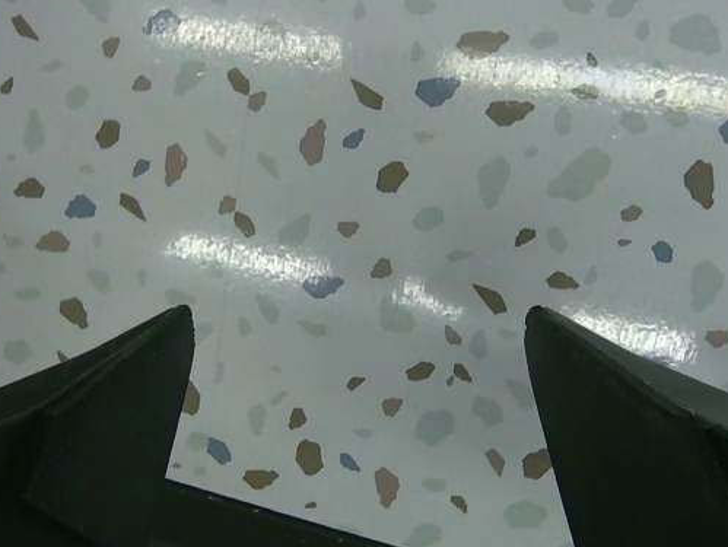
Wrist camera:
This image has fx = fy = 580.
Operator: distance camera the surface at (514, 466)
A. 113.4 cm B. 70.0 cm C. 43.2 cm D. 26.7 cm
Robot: D.
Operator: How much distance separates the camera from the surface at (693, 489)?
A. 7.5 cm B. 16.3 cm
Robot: A.
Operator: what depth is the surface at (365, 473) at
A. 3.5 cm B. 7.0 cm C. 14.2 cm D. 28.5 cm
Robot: D.
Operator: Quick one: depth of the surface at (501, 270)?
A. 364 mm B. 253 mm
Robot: B.
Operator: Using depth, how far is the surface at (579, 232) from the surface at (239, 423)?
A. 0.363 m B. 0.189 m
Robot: B.
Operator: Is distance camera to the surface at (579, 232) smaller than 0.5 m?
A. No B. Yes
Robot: B.
